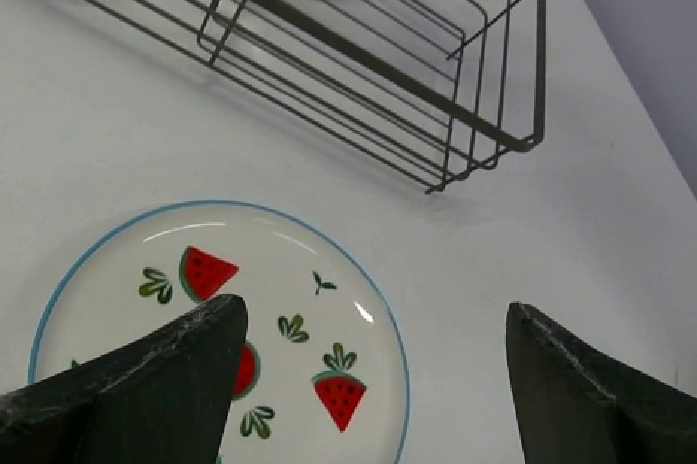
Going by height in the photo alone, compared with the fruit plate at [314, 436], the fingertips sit higher.
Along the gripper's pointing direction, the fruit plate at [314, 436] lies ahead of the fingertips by 2in.
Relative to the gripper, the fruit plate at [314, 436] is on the left.
